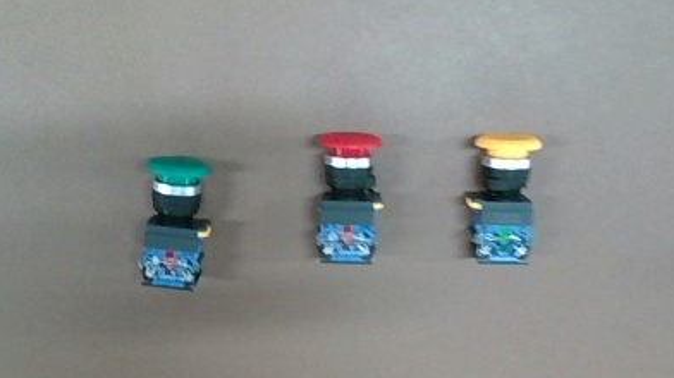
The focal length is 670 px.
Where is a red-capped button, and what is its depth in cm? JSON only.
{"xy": [344, 143], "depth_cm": 38.9}
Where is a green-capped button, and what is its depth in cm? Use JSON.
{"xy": [169, 169], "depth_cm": 38.9}
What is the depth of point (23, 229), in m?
0.427
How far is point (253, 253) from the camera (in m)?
0.437
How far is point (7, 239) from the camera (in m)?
0.429
